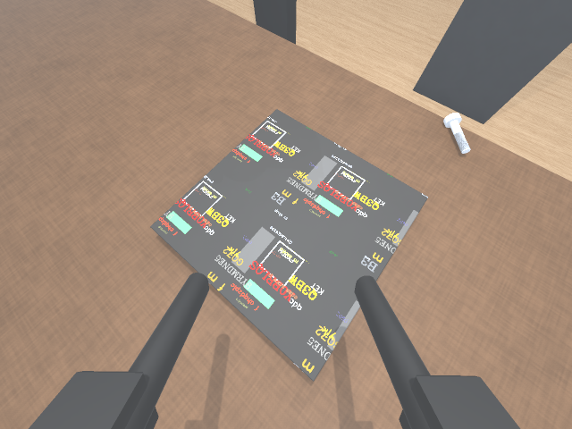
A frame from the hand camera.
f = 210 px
[request] Looking at the image, how far left or right of the fingertips is the box at (291, 233) (cm)? Use signs: + is left.
[reply] -0.9
[request] The bolt at (457, 131): lateral and vertical shift needed to align the TCP (cm)? Count left and up as positive.
[reply] (-23.7, +8.2)
[request] How far forward of the tool tip is the box at (291, 233), along the tool axis (cm)?
[reply] 10.4
[request] Fingers closer to the spot at pixel (65, 337) or the spot at pixel (482, 159)?
[reply] spot at pixel (65, 337)
[request] From the tips of the fingers, how far forward along the approach axis is the bolt at (457, 131) (cm)?
[reply] 21.0
